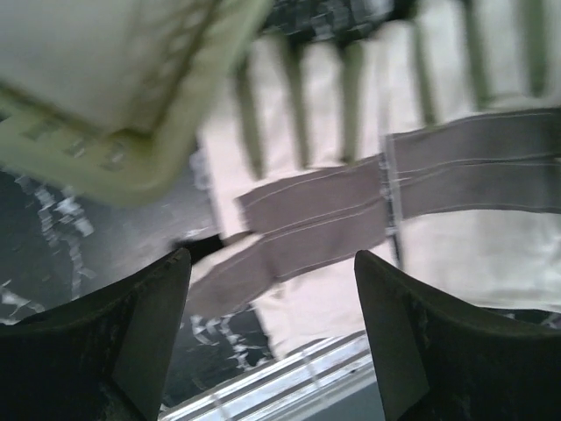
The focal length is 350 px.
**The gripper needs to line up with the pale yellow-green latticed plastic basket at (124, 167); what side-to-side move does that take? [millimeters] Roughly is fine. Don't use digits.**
left by sixty-four millimetres

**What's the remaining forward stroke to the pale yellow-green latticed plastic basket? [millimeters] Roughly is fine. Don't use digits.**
twenty-seven millimetres

